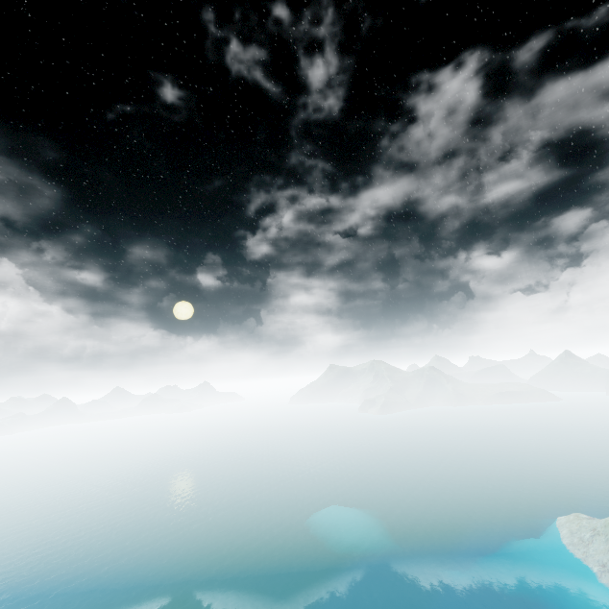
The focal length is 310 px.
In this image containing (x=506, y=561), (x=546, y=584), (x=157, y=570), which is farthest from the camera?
(x=157, y=570)

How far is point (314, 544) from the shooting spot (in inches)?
3119

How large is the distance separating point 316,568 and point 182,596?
30.4 metres

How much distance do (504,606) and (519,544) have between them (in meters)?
16.3

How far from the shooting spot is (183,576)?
77.2 meters

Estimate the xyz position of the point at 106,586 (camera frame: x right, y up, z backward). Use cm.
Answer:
(-4607, -6625, -7107)

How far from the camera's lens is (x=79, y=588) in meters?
71.3

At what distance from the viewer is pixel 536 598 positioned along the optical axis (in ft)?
174

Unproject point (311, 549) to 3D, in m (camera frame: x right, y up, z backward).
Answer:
(1.93, -63.97, -78.58)

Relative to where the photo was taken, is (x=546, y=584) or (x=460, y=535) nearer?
(x=546, y=584)

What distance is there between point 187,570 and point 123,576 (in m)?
14.9

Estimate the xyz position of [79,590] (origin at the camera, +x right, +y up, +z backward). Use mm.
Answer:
(-52147, -66910, -70835)

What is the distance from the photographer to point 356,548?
7271 centimetres

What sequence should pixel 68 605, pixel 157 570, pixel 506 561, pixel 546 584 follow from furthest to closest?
pixel 157 570, pixel 68 605, pixel 506 561, pixel 546 584

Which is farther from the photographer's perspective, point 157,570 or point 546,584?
point 157,570

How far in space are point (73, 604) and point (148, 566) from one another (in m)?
15.8

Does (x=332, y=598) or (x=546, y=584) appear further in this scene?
(x=332, y=598)

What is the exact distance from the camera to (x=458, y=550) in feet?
236

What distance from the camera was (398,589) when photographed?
62709 mm

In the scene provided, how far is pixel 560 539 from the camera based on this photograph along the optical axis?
62516 mm

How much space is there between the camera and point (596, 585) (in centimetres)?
4953

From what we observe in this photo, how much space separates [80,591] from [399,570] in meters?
73.0

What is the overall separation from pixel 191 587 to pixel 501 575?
69395 mm
